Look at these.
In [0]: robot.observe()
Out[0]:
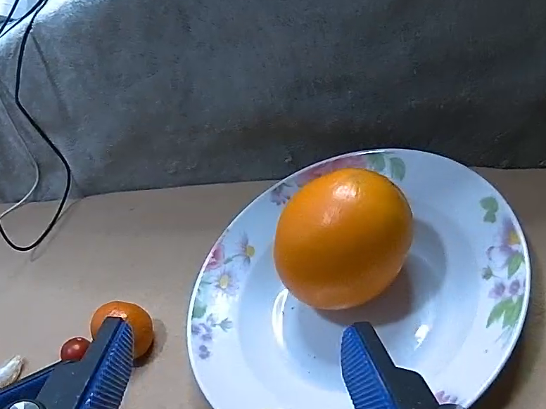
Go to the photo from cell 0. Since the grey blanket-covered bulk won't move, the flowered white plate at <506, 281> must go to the left in the image to meet it.
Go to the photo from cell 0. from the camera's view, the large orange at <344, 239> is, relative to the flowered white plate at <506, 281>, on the left.
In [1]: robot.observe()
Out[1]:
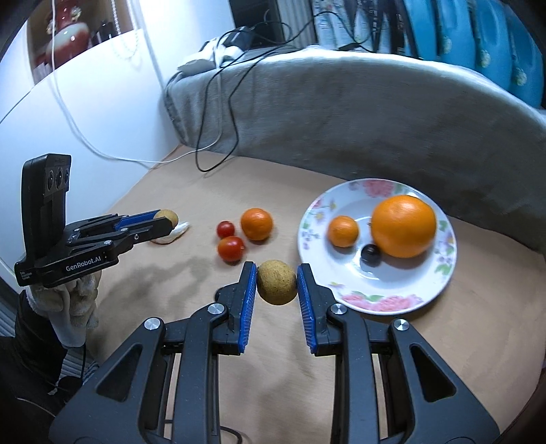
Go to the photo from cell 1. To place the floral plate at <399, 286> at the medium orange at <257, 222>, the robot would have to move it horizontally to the left in the image.
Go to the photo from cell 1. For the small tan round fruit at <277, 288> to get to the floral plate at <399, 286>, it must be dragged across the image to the right.
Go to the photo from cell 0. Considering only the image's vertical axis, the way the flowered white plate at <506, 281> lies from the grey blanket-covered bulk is down.
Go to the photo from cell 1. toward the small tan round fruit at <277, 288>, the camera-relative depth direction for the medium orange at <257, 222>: closer
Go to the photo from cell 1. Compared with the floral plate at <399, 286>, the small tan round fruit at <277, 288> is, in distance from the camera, closer.
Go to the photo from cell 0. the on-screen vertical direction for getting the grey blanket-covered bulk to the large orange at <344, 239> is down
